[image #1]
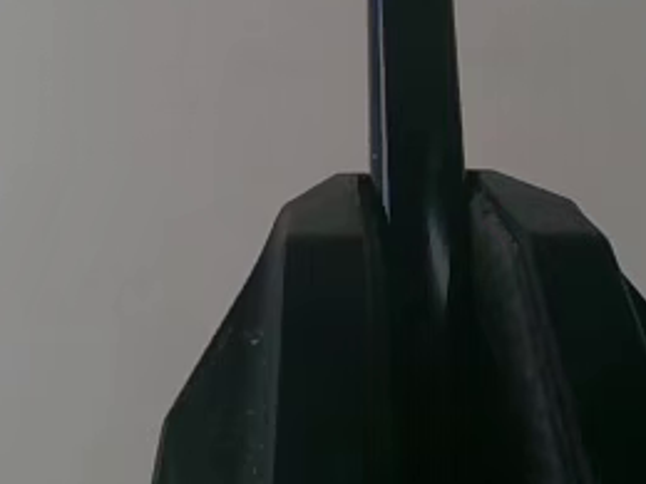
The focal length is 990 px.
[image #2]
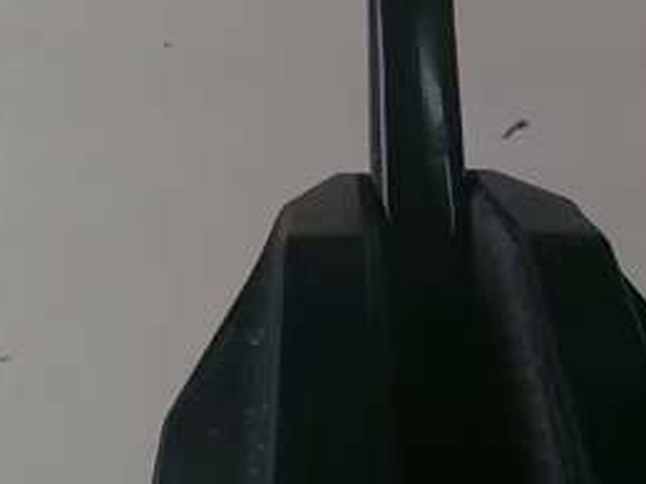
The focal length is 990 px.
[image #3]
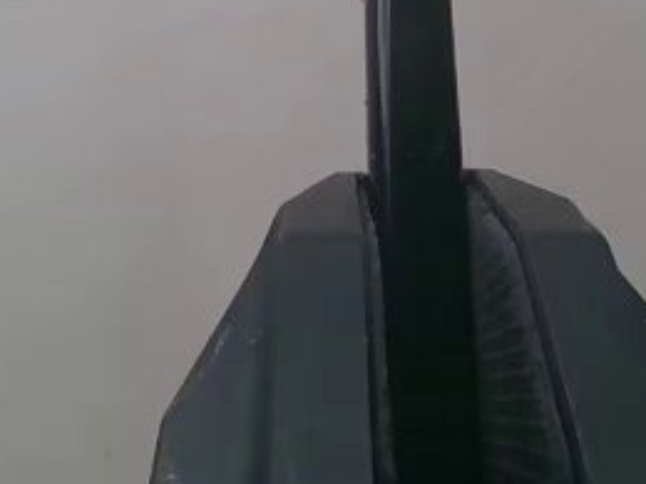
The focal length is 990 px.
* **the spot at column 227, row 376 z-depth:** 7.0 centimetres
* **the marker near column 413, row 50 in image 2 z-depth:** 9.7 centimetres
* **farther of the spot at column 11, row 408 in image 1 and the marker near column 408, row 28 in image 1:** the spot at column 11, row 408 in image 1
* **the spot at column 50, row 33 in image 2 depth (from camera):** 23.4 centimetres
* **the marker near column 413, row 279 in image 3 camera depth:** 8.6 centimetres
